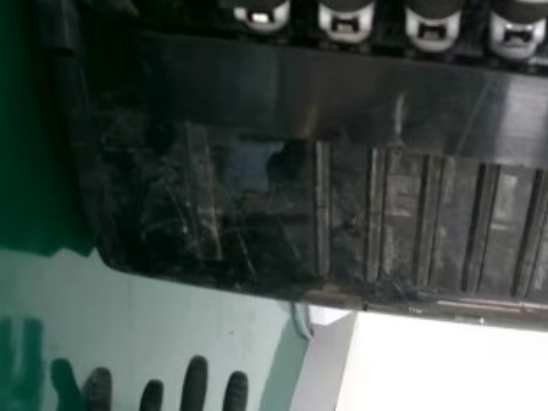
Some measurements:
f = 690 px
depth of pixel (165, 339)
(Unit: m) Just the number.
0.374
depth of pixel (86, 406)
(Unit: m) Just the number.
0.289
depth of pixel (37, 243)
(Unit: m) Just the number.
0.241
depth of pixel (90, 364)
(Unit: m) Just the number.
0.293
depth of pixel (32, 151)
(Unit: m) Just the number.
0.227
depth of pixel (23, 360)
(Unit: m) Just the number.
0.244
